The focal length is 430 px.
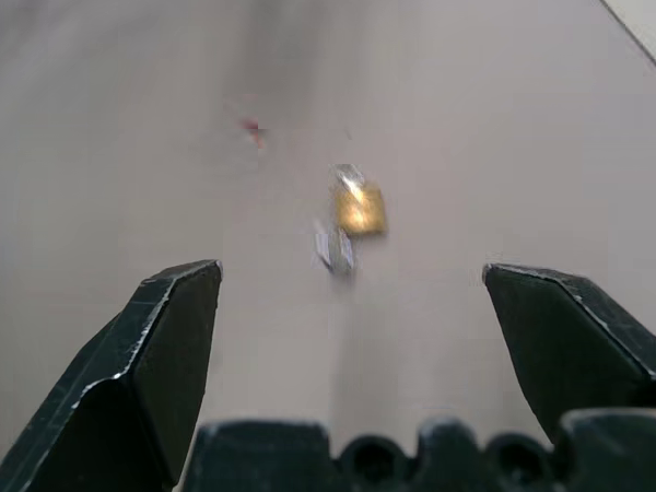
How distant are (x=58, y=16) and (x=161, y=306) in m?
0.29

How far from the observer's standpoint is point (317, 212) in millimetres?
207

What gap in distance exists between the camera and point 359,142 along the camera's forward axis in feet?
0.72

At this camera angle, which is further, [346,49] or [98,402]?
[346,49]

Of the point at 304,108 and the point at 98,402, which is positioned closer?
the point at 98,402

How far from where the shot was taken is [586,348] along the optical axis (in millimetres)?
68

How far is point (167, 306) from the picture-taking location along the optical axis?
69 mm

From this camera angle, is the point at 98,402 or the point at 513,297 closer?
the point at 98,402

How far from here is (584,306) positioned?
0.07m

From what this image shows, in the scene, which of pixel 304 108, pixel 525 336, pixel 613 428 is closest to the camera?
pixel 613 428

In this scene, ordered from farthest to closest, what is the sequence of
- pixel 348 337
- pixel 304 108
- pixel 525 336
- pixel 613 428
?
pixel 304 108 → pixel 348 337 → pixel 525 336 → pixel 613 428

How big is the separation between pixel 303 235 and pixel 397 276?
47 mm

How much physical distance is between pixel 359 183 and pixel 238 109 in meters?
0.08

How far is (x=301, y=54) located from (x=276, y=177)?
3.12 inches

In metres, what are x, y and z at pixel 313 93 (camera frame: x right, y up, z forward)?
(-0.008, 0.082, 0.233)

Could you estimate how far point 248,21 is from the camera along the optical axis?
25.5 cm

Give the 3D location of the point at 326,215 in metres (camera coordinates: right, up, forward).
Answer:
(-0.001, 0.014, 0.205)

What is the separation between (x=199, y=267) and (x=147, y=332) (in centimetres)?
2.8

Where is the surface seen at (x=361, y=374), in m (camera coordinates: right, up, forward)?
(0.013, -0.051, 0.172)

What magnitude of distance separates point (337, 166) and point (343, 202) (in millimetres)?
20

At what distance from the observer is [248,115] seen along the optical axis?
23.1cm

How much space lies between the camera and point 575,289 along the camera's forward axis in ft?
0.24

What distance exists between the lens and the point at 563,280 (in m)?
0.08
